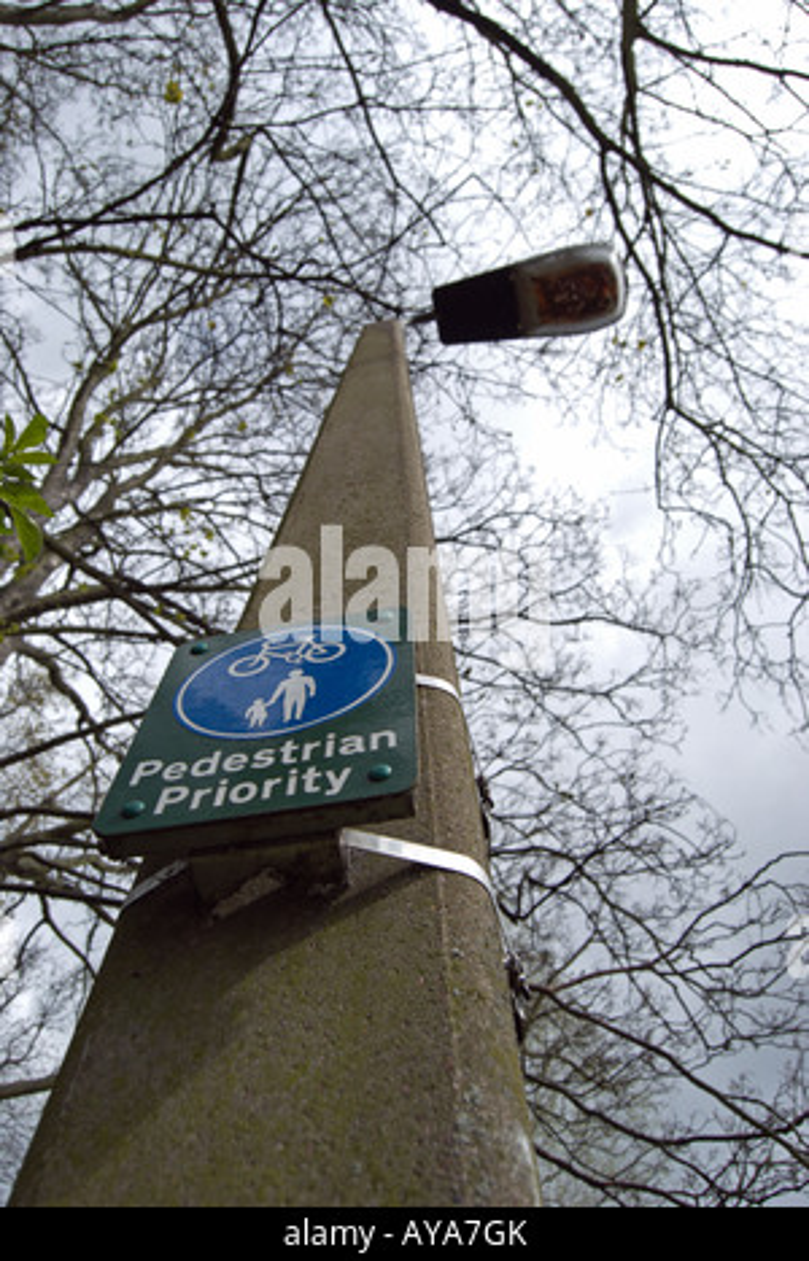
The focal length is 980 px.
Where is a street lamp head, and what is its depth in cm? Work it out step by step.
Pixel: (535, 297)
Edge pixels: (432, 316), (624, 278)
Size in pixels = sqrt((624 - 432)^2 + (316 - 278)^2) = 196 px
True size ≈ 52.6 cm
Distance from the camera = focal length * true size / size in pixels = 980 * 52.6 / 196 = 263.0 cm
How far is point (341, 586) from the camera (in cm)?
176.2
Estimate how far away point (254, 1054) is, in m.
0.996
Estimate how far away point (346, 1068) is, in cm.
97.4
